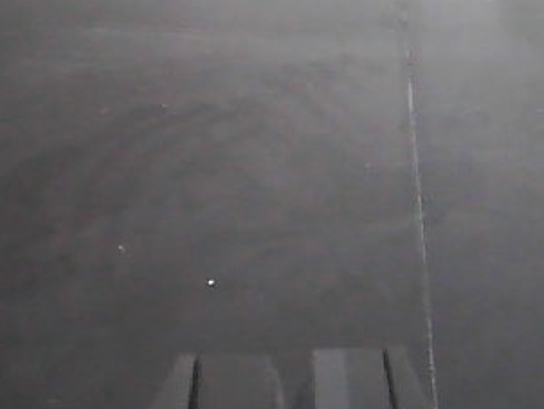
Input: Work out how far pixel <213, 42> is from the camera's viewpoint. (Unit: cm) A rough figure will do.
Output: 61 cm.
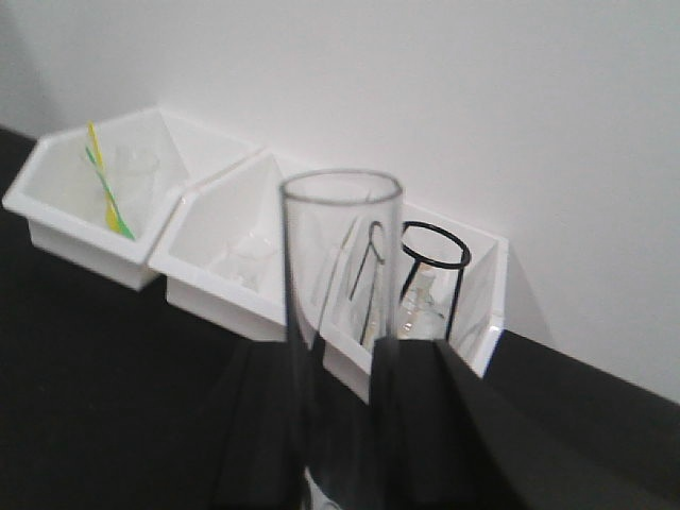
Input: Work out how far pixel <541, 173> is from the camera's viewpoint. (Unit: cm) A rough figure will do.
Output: 58 cm.
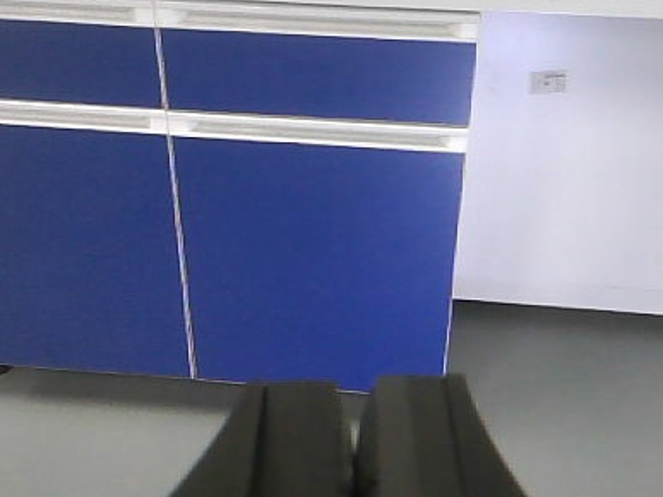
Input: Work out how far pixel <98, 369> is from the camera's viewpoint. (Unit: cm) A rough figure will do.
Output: 134 cm.
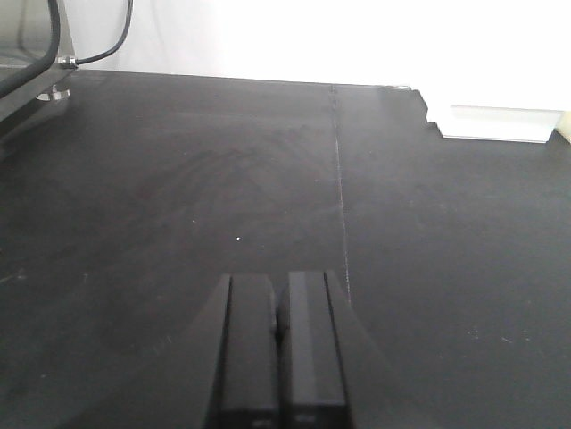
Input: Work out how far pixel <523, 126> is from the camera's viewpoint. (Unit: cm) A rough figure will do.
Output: 55 cm.
